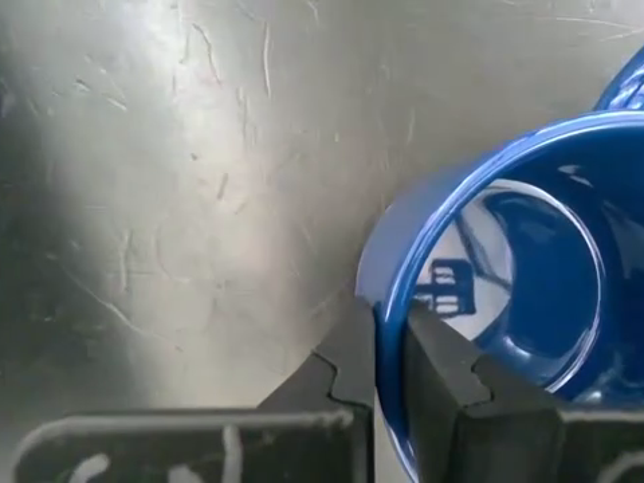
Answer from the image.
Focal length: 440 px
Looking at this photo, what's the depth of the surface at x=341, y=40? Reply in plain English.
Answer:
Looks like 22.6 centimetres.
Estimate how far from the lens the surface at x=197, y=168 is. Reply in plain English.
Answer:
Around 22.1 centimetres.
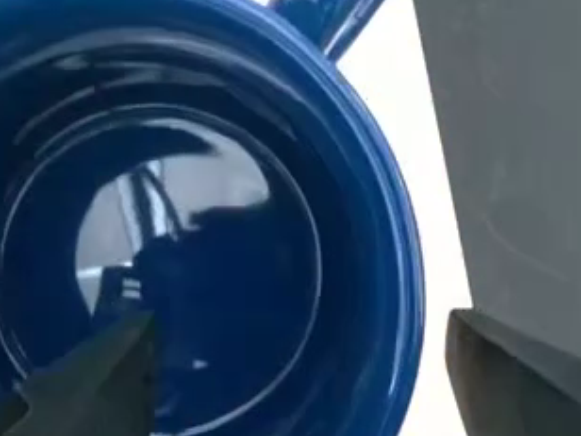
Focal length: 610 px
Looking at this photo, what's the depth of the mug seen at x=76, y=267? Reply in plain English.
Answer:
Looks like 14.7 centimetres.
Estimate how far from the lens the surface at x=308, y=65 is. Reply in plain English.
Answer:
Around 9.0 centimetres.
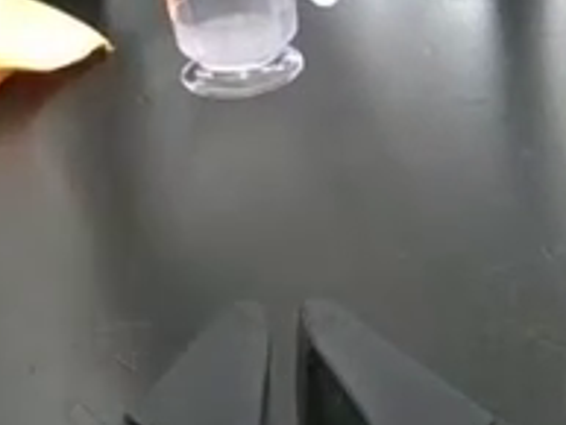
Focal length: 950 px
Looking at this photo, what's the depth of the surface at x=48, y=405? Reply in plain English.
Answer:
Looks like 30.9 centimetres.
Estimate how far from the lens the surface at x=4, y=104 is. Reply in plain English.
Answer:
Around 50.9 centimetres.
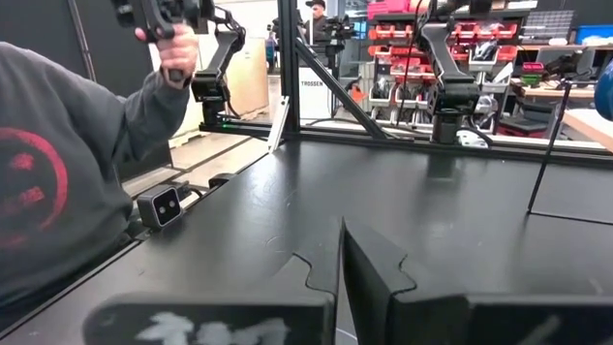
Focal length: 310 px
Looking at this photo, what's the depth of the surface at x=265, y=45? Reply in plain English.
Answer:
Looks like 470.1 centimetres.
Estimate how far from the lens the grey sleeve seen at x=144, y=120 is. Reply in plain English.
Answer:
Around 56.4 centimetres.
